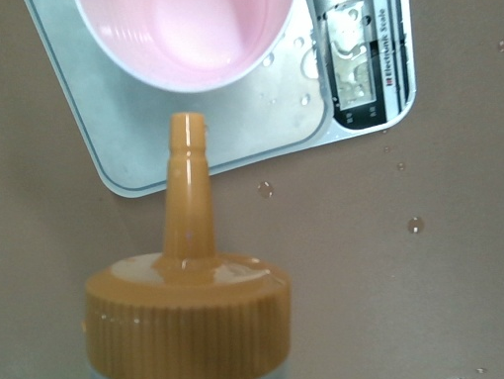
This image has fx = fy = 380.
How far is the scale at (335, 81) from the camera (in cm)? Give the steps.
True span: about 20.4 cm
Opposite edges: (66, 97), (413, 97)
Span in pixels = 413 - 66 = 347 px
Depth = focal length * true span / span in pixels = 380 * 20.4 / 347 = 22.3 cm
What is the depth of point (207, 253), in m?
0.28
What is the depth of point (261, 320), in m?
0.34
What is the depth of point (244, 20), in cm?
19.4
